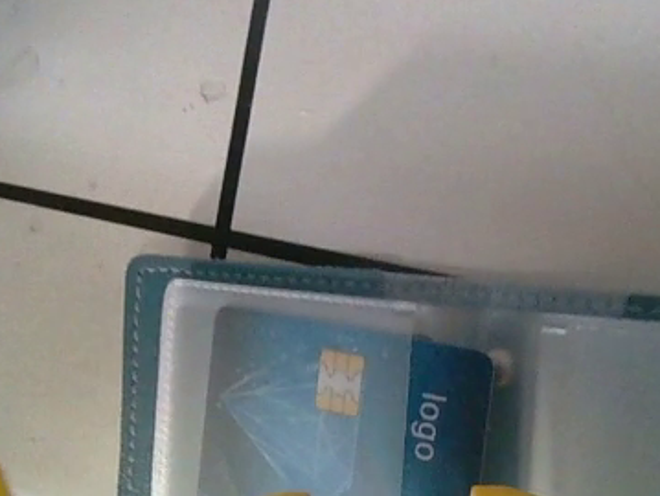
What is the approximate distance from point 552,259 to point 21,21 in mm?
138

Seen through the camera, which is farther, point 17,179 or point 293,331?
point 17,179

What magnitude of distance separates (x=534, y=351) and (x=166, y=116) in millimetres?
92

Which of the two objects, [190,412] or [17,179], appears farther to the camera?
[17,179]

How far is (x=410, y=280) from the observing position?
135 mm

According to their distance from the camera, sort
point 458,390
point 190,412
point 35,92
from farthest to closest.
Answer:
point 35,92 → point 190,412 → point 458,390

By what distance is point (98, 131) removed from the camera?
0.169 meters

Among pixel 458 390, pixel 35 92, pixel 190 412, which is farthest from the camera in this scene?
pixel 35 92

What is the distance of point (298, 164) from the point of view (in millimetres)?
147

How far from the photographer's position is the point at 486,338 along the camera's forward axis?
12.9cm

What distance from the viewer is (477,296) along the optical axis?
5.12 inches

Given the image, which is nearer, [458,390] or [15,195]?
[458,390]

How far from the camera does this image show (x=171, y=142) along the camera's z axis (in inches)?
6.30

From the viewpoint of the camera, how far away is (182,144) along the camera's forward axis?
0.159 m

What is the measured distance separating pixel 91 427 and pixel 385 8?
112 millimetres

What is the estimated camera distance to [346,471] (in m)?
0.131

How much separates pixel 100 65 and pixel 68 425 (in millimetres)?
83

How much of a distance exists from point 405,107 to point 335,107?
15 mm

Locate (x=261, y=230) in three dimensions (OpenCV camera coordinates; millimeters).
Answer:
(-14, -4, 150)

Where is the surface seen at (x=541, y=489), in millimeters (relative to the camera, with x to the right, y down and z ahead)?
(37, 42, 124)

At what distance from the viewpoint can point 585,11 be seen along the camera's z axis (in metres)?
0.124

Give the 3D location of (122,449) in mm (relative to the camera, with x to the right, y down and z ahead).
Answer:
(-43, 42, 154)

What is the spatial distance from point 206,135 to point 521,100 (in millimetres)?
66
